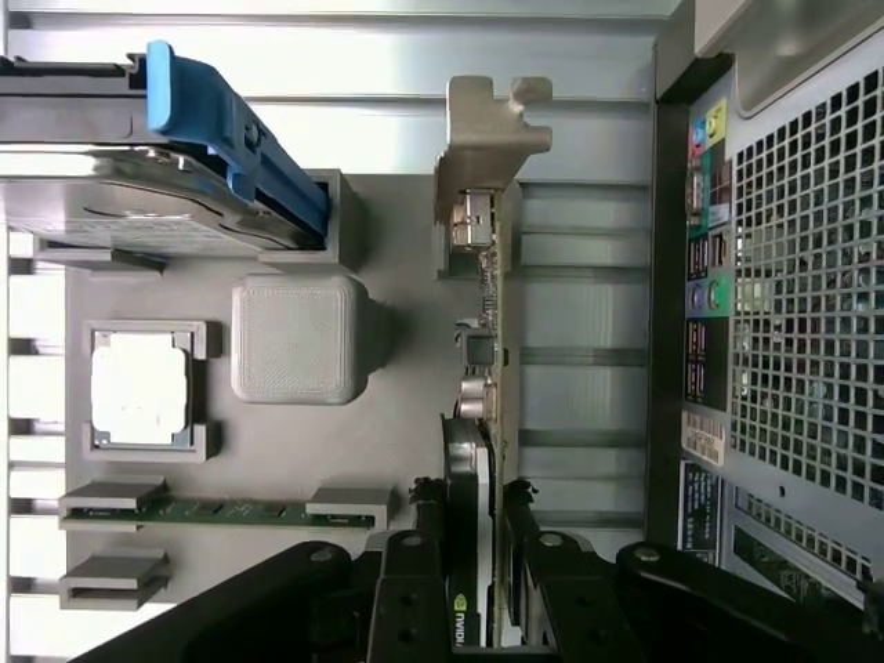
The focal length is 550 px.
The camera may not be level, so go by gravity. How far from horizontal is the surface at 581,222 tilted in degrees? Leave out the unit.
0
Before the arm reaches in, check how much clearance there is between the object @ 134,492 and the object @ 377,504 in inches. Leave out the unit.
3
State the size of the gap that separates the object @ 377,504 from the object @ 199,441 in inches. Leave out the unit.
2
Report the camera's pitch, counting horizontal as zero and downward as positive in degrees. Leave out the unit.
90
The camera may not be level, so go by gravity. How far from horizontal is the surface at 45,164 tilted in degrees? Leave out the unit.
55
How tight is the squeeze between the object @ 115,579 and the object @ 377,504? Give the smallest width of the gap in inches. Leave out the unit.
3
